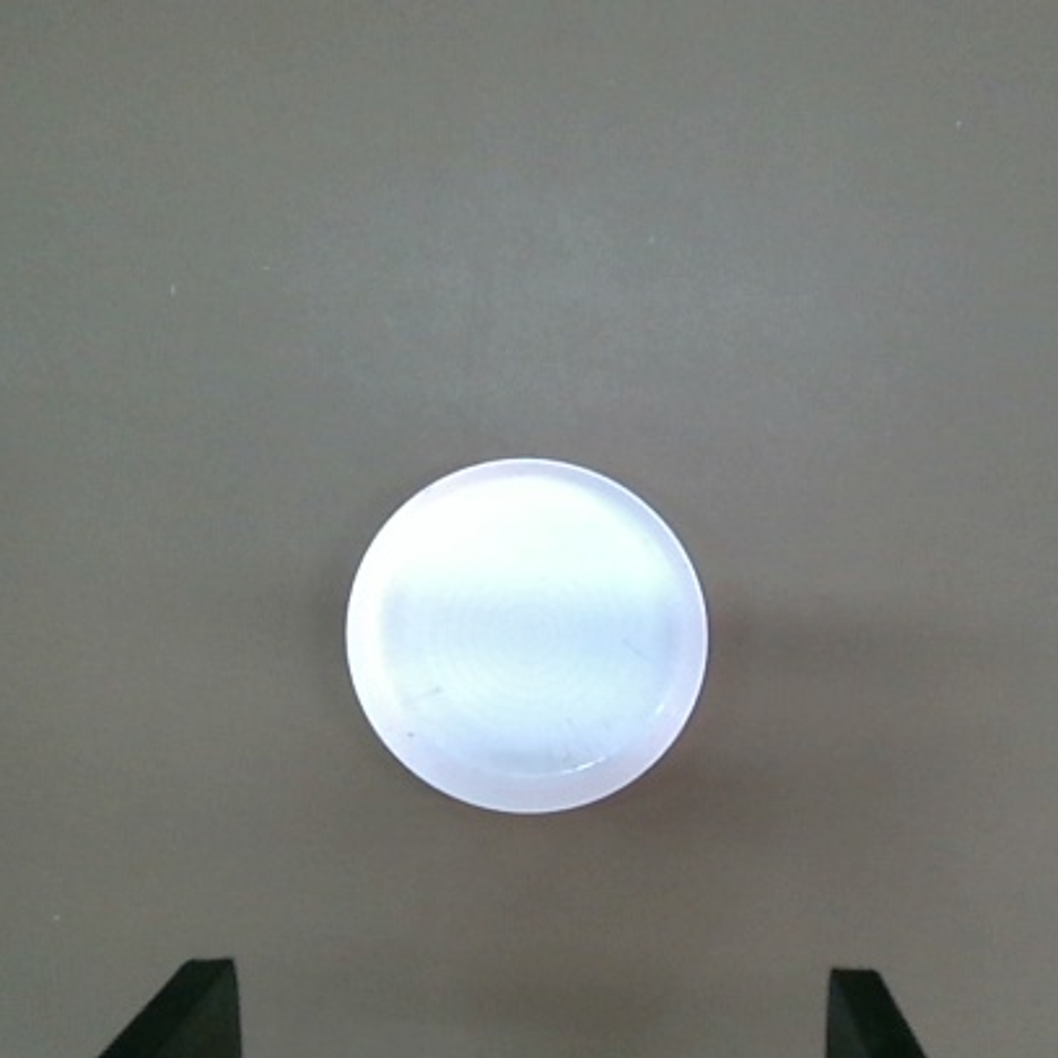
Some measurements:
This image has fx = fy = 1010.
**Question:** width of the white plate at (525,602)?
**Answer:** Roughly 7.3 in.

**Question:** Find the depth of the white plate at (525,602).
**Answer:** Roughly 20.7 in.

